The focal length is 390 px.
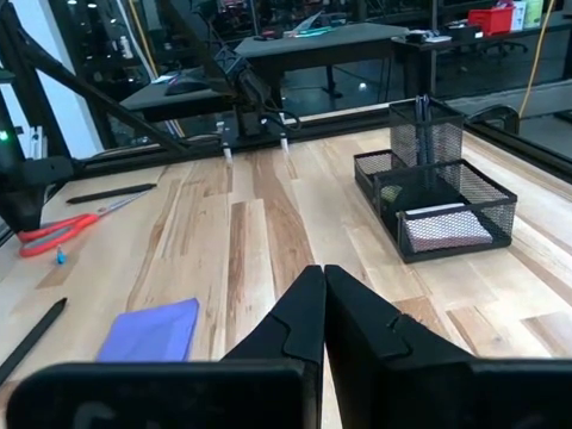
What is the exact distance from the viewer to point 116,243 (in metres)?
0.475

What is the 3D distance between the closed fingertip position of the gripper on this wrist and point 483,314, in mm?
242

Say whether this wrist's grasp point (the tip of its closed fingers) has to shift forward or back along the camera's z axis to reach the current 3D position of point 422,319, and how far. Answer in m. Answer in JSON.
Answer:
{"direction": "forward", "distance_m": 0.191}

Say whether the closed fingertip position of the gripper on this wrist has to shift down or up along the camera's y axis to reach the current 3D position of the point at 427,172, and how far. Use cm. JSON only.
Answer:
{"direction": "up", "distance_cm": 6.8}

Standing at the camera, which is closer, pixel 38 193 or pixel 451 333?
pixel 451 333

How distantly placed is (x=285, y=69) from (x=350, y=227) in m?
0.667

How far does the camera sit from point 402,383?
0.169 ft

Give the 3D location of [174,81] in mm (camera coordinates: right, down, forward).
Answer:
(-314, -374, 1091)

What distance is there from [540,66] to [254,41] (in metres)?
3.471

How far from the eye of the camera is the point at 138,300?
37.0cm

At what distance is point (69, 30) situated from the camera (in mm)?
3115

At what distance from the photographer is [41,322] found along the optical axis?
1.158 ft

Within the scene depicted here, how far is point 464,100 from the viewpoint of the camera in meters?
3.435

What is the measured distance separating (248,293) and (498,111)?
1.711 ft

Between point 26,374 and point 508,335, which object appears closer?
point 508,335

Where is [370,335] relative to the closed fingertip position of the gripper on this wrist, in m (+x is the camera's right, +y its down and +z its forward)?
(0.003, 0.002, -0.043)

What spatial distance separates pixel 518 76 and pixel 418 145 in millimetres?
3787

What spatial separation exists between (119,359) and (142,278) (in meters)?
0.111

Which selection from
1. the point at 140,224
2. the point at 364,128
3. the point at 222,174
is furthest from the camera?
the point at 364,128

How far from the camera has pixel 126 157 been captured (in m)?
0.742

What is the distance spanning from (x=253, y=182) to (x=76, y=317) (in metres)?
0.306

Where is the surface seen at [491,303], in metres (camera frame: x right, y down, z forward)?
(0.163, 0.070, 0.306)

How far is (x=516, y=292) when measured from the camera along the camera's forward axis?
313 millimetres

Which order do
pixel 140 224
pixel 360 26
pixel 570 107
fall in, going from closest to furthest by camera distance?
pixel 140 224
pixel 360 26
pixel 570 107

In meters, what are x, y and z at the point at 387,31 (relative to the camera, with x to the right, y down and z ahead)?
(0.273, -0.491, 1.037)

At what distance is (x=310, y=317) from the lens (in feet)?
0.239
